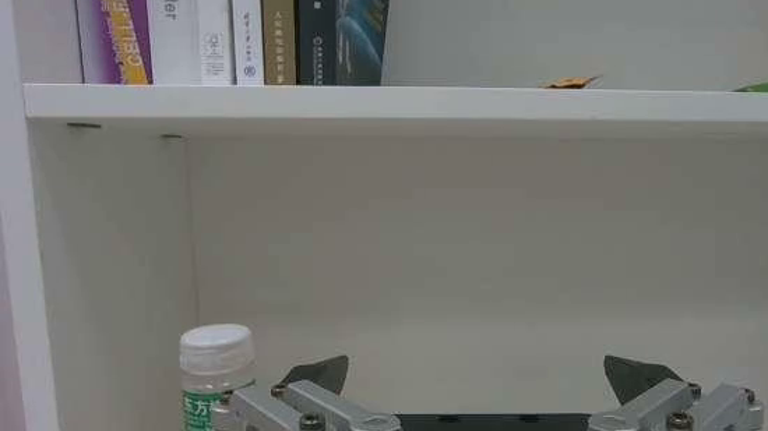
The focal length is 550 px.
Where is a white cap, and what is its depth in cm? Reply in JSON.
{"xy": [221, 348], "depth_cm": 30.8}
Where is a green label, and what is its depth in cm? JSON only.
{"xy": [197, 403], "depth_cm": 30.6}
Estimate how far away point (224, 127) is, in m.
0.378
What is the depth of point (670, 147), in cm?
58.0
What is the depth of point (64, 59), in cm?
32.8
